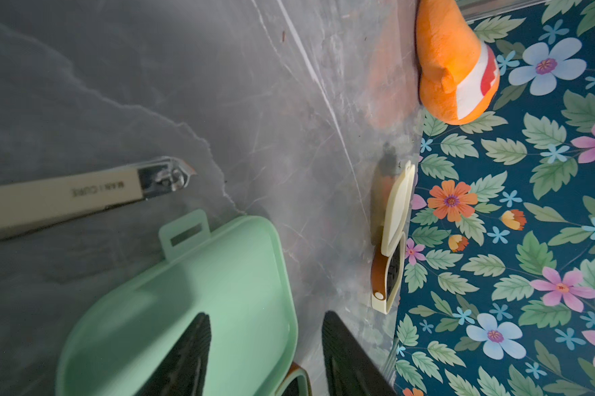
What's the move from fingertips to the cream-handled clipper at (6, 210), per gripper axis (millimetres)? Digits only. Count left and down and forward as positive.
[72, -57, -9]

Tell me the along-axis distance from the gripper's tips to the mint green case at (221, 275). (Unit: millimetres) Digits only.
27

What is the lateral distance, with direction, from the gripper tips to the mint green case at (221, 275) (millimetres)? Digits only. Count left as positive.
26

